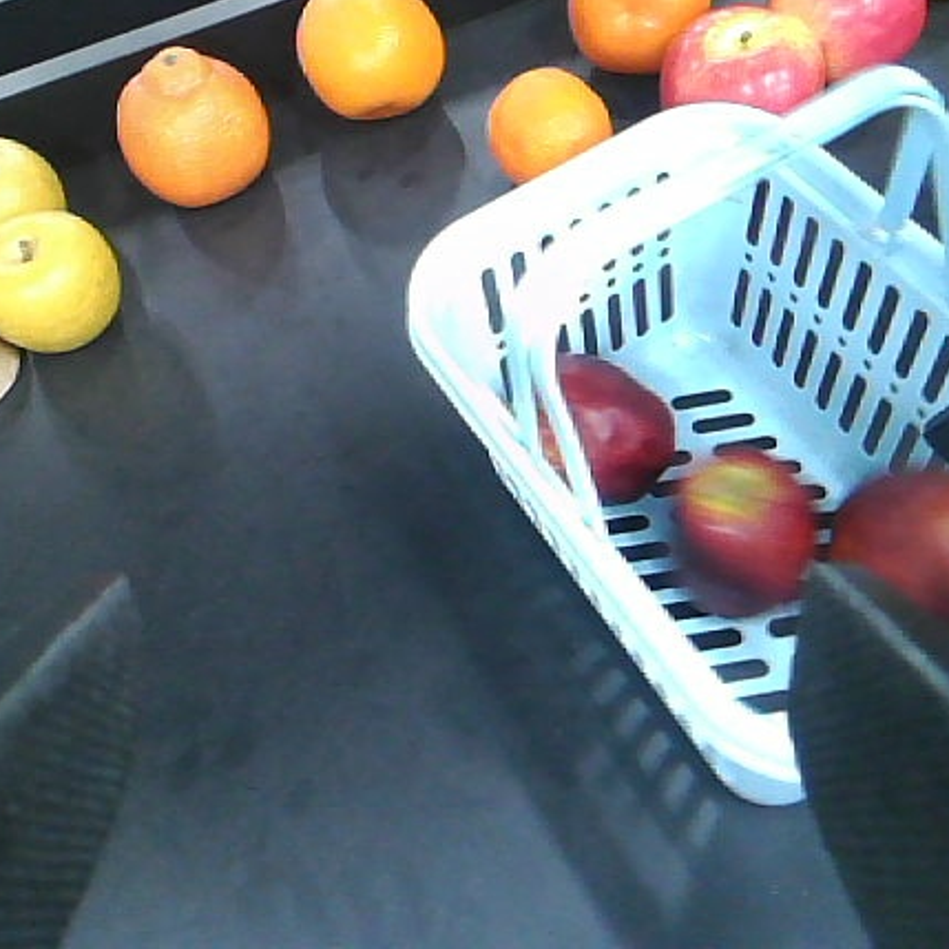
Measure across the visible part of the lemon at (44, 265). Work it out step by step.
Physical size ≈ 8.1 cm
Edge pixels: (44, 211), (44, 350)
Size in pixels = 350 − 211 = 139 px
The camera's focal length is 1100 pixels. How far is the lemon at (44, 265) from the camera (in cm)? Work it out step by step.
Distance from the camera = focal length × physical size ÷ size in pixels = 1100 × 8.1 ÷ 139 = 64.1 cm
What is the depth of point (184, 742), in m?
0.518
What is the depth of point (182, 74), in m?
0.671
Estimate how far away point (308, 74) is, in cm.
71.4
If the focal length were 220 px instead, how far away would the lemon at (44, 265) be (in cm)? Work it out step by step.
Distance from the camera = focal length × physical size ÷ size in pixels = 220 × 8.1 ÷ 139 = 12.8 cm
